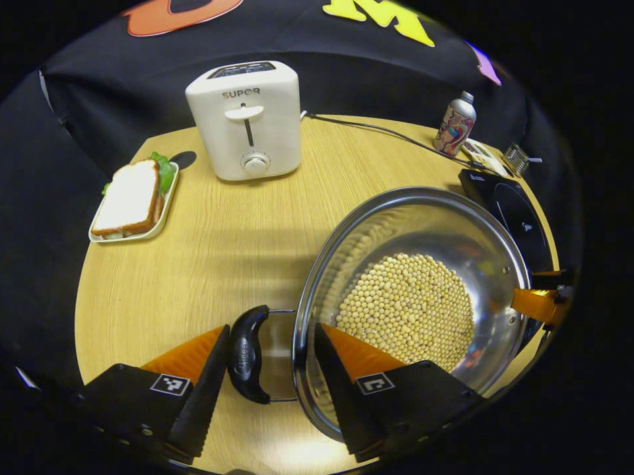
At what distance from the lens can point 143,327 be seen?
0.15 m

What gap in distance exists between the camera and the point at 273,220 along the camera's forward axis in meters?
0.24

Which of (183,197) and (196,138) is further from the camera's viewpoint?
(196,138)

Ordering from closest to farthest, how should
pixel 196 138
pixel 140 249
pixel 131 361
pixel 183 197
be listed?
pixel 131 361 < pixel 140 249 < pixel 183 197 < pixel 196 138

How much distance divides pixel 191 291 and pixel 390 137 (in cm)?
45.6

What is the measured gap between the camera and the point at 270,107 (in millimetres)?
173

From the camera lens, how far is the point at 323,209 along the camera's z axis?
255 mm

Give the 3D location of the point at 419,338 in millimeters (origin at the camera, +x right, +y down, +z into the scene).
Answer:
(112, 115, 177)

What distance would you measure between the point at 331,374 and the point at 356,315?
9.9 cm

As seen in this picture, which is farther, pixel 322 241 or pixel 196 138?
pixel 196 138

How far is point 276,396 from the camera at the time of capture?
5.42 inches

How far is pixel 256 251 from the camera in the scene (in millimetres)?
214

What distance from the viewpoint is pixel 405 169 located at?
321mm

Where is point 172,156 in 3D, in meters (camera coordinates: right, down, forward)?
(-0.261, -0.179, 0.298)

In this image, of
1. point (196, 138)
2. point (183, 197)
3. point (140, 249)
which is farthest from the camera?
point (196, 138)

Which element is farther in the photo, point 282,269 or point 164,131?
point 164,131

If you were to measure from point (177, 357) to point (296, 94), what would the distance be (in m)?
0.27

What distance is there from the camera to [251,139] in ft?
0.66

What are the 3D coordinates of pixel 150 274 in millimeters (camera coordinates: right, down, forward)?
(-186, 49, 181)

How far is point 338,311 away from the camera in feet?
0.61

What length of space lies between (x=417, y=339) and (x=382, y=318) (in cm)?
5.1

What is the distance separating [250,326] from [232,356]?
2.7 cm

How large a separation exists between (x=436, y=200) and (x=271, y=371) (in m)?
0.23
